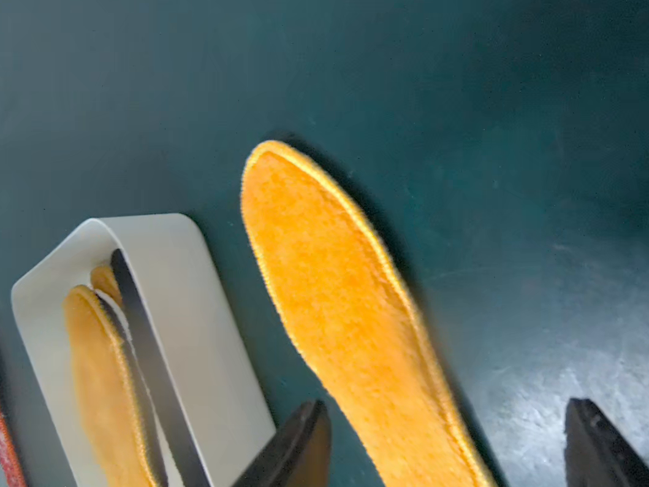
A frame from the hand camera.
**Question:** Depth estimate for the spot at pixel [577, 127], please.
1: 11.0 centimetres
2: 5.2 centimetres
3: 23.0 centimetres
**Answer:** 1

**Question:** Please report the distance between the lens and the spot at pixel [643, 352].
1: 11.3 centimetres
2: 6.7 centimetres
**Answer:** 1

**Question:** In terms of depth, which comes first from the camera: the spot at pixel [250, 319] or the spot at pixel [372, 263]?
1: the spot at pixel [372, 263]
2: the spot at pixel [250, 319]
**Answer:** 1

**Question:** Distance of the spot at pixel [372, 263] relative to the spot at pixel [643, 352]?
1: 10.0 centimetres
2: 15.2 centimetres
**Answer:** 1

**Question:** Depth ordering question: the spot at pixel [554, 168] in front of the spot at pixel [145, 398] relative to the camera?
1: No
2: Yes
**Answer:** 2

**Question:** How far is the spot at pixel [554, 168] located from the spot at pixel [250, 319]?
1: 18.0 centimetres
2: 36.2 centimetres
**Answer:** 1

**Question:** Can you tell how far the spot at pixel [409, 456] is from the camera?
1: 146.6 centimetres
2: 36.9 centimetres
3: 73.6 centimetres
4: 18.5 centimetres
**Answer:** 4

